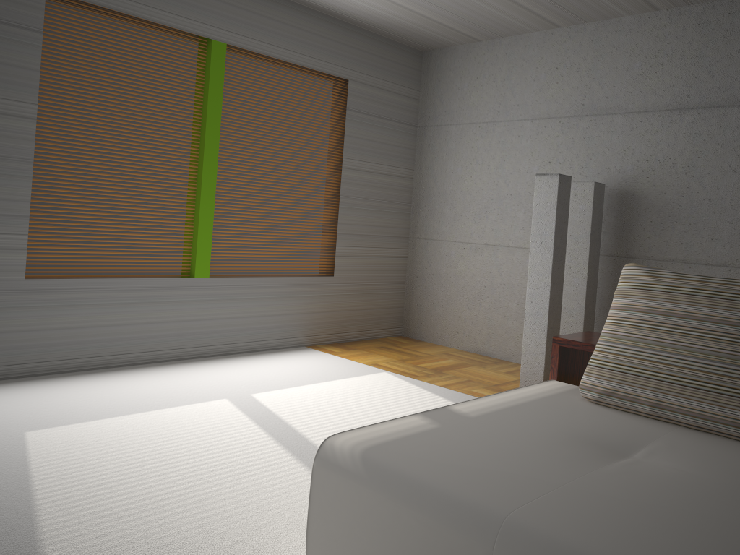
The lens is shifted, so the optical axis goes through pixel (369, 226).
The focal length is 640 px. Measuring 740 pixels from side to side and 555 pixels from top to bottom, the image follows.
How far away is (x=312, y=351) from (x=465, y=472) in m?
4.13

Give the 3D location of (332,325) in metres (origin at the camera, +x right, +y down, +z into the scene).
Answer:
(-0.37, 0.98, 6.29)

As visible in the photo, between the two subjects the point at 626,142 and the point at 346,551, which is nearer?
the point at 346,551

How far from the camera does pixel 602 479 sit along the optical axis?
186 centimetres

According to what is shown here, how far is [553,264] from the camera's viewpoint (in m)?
4.80

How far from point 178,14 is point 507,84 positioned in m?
3.13

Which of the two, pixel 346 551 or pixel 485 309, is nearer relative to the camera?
pixel 346 551

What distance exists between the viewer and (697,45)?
5051mm

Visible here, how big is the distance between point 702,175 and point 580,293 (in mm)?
1309

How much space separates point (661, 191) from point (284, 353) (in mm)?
3472

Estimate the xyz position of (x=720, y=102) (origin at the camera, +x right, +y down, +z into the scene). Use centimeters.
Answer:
(270, -95, 491)

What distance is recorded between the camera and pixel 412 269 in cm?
698

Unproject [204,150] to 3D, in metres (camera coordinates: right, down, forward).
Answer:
(-1.34, -0.61, 5.16)

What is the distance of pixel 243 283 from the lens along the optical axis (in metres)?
5.52

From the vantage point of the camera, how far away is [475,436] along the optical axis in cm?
215

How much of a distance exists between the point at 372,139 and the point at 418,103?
830mm

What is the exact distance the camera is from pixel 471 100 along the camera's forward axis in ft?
21.5

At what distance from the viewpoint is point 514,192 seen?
20.1 feet

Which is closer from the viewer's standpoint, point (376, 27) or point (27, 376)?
point (27, 376)

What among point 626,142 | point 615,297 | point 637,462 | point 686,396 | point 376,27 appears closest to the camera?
point 637,462

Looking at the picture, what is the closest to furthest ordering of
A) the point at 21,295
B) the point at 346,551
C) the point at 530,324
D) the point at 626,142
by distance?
the point at 346,551 → the point at 21,295 → the point at 530,324 → the point at 626,142

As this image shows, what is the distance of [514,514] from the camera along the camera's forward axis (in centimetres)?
159

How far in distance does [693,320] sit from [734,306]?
161 mm
